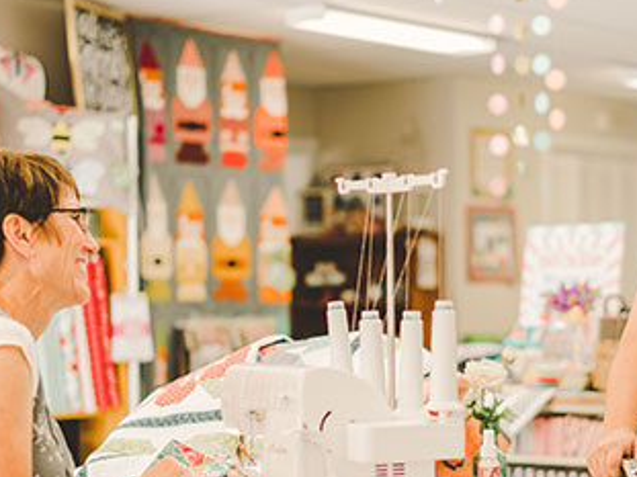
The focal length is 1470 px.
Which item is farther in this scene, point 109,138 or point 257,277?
point 257,277

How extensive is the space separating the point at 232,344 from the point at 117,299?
94cm

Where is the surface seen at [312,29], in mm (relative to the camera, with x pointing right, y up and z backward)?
(-27, 1008, -7161)

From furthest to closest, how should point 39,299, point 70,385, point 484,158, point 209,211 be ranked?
point 484,158 → point 209,211 → point 70,385 → point 39,299

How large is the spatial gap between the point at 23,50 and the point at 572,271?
8.29 ft

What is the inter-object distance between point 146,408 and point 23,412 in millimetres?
928

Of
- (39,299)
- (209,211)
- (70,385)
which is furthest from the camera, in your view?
(209,211)

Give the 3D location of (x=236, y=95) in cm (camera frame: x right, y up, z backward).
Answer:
(-39, 69, -715)

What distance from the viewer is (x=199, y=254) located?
6985 millimetres

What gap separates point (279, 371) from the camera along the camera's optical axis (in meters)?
2.30

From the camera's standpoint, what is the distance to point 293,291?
28.7 ft

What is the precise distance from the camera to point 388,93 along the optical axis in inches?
357

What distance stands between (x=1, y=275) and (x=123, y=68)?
14.8ft

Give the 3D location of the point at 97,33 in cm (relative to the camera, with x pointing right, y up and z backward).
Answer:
(-96, 89, -654)

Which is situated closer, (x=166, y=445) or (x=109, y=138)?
(x=166, y=445)

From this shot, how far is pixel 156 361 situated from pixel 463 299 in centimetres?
267

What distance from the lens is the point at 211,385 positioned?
2907 mm

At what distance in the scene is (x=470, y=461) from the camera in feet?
10.9

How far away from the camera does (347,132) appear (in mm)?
9249

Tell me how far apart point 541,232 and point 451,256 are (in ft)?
8.83

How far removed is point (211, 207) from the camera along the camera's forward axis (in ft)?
23.1

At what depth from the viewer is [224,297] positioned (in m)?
7.11

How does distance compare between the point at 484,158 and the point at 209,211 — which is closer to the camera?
the point at 209,211
